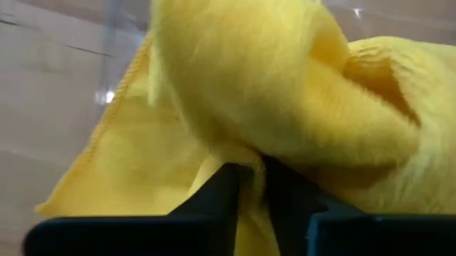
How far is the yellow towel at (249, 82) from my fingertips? 0.057 meters.
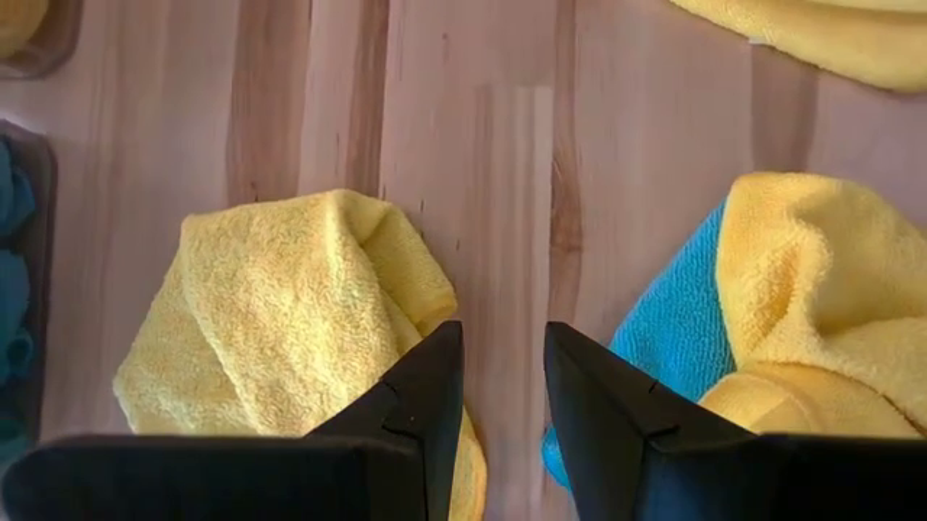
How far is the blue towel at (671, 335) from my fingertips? 0.113 meters.
